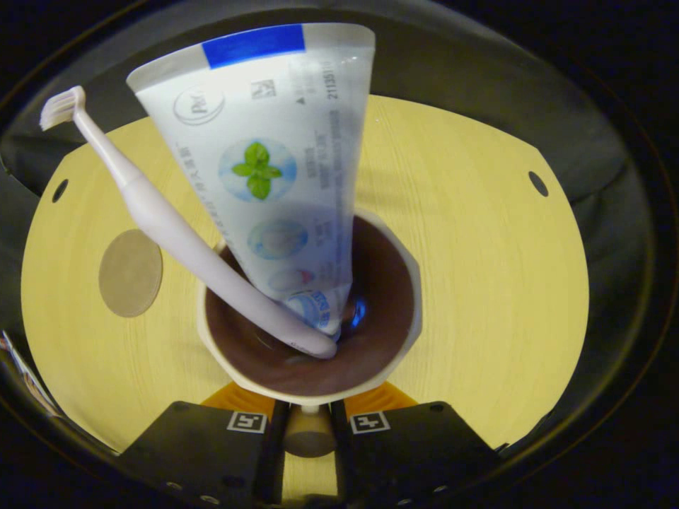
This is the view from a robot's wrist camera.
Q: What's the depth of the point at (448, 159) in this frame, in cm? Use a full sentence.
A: The distance from the camera to the point at (448, 159) is 26.2 centimeters.
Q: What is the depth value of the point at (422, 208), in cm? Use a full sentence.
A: The camera is separated from the point at (422, 208) by 22.2 centimeters.
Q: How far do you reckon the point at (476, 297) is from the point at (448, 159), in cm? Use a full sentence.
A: Going straight from the point at (476, 297) to the point at (448, 159) covers 20.4 centimeters.
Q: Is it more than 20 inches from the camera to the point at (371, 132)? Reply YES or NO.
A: NO
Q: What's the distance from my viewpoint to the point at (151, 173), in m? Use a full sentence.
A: The distance from the camera to the point at (151, 173) is 0.193 meters.
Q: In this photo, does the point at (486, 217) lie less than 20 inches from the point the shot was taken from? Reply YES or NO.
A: YES
